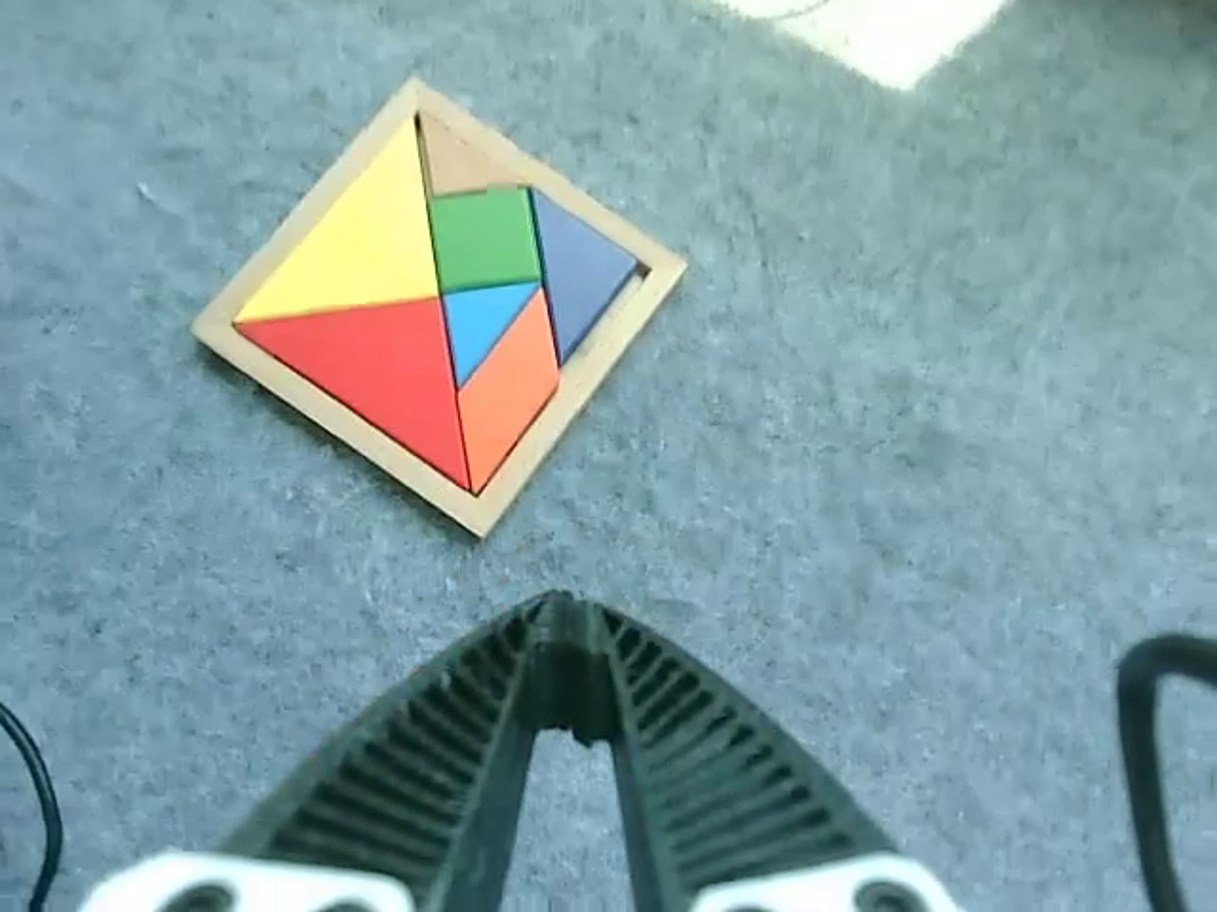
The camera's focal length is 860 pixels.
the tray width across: 119 mm
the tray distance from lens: 286 mm
